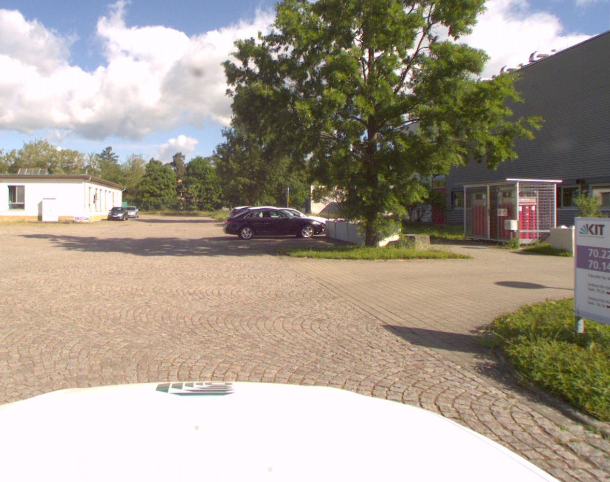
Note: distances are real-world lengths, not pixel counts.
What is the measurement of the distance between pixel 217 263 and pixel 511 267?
22.9 feet

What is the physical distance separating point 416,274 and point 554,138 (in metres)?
18.6

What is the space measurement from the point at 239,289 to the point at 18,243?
15.1 metres

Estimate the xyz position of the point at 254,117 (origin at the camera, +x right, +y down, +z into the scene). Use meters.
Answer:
(-1.63, -3.75, 14.23)

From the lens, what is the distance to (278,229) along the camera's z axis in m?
22.2

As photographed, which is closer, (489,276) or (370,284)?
(370,284)

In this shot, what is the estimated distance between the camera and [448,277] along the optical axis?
1077 cm

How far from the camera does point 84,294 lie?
24.3 ft

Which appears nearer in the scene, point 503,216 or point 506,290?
point 506,290

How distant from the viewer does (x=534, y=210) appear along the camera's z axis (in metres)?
18.2

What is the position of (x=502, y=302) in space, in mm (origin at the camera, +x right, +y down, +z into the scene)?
(2815, 888, 8179)

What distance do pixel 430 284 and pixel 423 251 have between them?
5283 millimetres

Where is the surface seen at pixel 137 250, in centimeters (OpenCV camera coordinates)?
(-594, 39, 1570)

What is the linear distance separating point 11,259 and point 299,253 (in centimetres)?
853

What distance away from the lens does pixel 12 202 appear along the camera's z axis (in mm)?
37027

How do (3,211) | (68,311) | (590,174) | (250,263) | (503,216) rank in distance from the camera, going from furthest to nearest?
(3,211), (590,174), (503,216), (250,263), (68,311)

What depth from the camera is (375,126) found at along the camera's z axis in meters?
15.3

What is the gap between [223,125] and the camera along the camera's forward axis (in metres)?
41.6

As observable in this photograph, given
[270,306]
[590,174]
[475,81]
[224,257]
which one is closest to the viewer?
[270,306]

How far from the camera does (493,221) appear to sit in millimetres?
19746

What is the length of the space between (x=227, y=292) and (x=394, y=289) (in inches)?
119

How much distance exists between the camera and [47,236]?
2280cm
